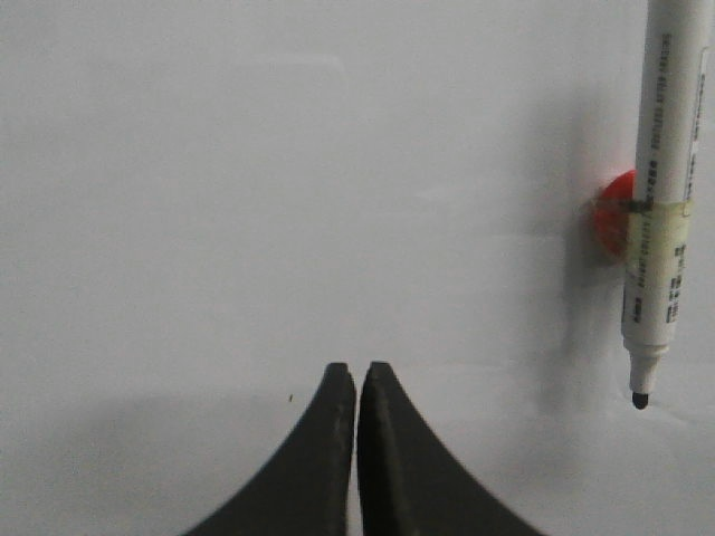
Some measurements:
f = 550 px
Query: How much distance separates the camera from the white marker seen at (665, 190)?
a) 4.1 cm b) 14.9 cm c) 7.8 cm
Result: b) 14.9 cm
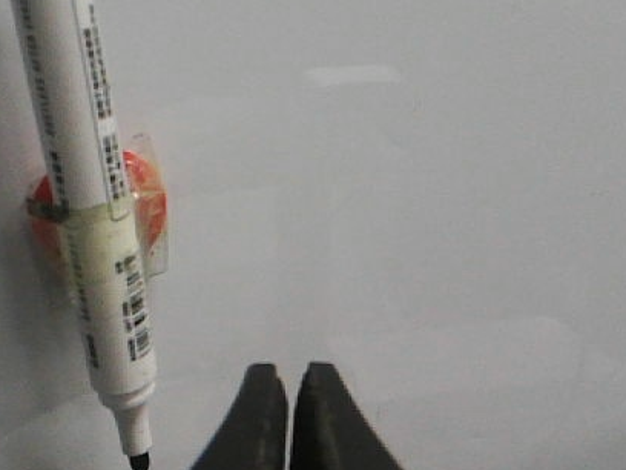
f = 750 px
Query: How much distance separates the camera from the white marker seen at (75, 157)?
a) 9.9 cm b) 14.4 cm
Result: b) 14.4 cm
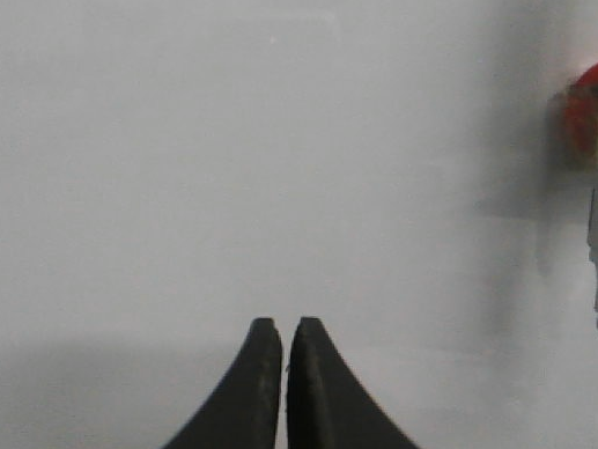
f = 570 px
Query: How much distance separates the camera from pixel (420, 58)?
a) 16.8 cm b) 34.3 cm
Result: a) 16.8 cm
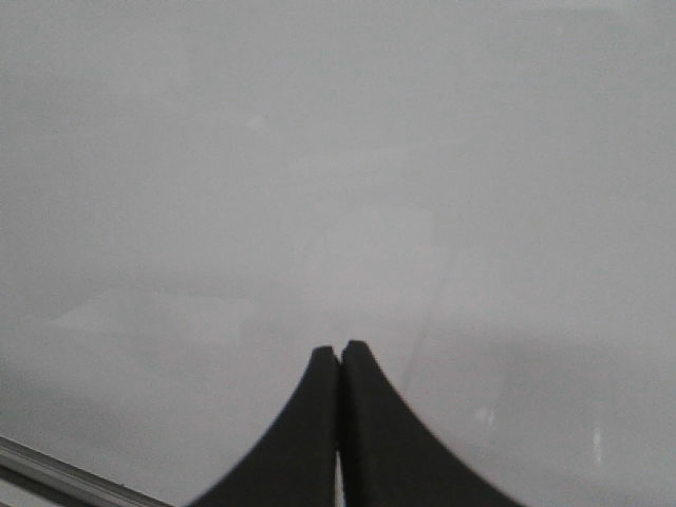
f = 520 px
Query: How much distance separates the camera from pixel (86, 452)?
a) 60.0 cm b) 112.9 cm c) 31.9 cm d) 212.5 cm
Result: c) 31.9 cm
